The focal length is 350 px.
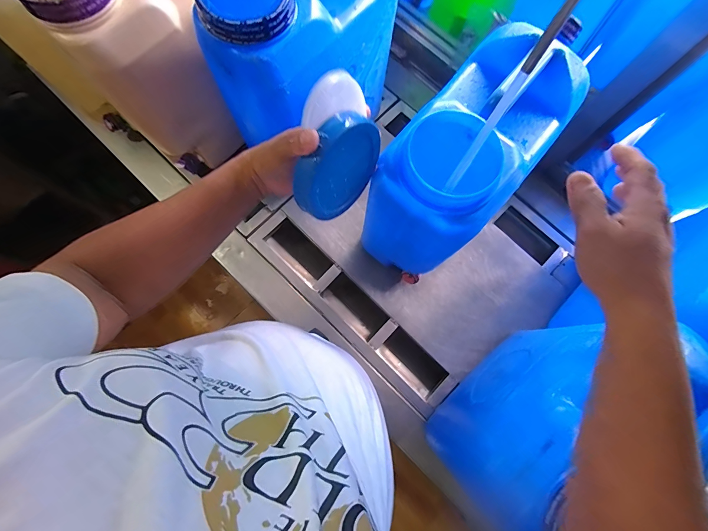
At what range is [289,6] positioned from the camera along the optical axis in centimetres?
44.8

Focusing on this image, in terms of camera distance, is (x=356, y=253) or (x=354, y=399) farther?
(x=356, y=253)

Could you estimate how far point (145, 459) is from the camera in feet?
0.646

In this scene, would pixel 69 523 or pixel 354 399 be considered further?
pixel 354 399

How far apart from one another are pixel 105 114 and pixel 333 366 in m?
0.839

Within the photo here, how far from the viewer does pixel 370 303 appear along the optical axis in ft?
2.902

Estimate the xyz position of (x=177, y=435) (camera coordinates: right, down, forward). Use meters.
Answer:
(-0.112, 0.108, 0.218)

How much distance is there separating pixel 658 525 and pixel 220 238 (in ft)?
1.459

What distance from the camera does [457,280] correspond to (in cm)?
81.4

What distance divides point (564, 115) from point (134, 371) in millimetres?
586

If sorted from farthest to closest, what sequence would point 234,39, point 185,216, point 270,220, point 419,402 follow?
point 270,220 → point 419,402 → point 234,39 → point 185,216

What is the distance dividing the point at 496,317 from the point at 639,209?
22.36 inches

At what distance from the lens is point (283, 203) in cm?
83.7

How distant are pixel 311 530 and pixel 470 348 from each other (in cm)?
64.6

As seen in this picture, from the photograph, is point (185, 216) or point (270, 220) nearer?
point (185, 216)

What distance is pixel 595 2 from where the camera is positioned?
2.048 feet

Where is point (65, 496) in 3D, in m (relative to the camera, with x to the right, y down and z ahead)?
(-0.137, 0.109, 0.163)

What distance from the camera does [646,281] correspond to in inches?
9.63

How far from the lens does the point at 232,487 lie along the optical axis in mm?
221

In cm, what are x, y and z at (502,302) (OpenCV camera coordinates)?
(34.7, 8.7, 80.3)

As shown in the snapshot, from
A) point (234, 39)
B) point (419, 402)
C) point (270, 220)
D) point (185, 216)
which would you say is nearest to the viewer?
point (185, 216)

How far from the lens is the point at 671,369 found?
0.745ft

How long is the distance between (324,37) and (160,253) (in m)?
0.385
